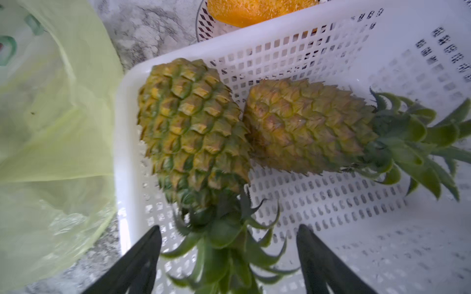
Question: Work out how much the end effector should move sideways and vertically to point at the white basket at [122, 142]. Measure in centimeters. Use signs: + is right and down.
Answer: (-10.2, -1.9)

